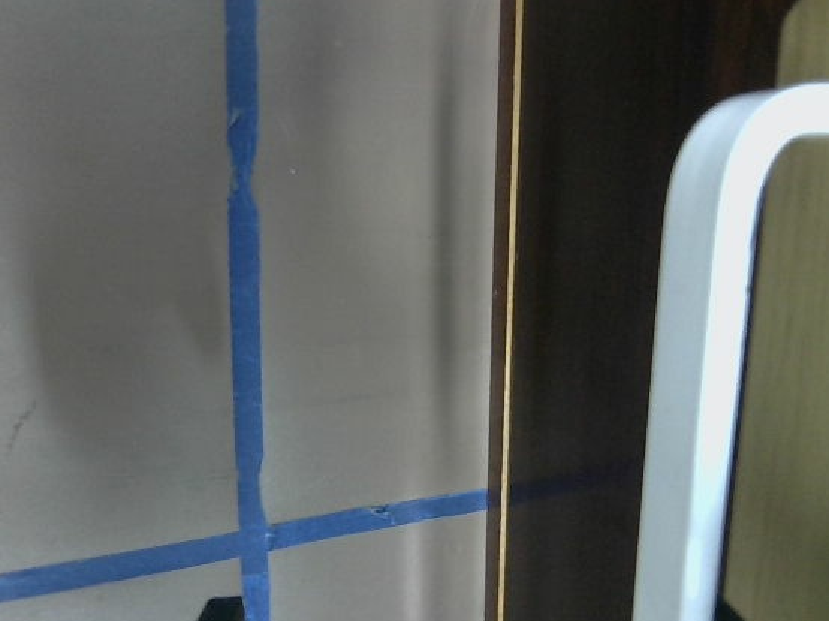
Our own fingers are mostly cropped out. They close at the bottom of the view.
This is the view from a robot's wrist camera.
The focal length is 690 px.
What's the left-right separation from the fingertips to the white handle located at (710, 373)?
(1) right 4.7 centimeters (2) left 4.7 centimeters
(1)
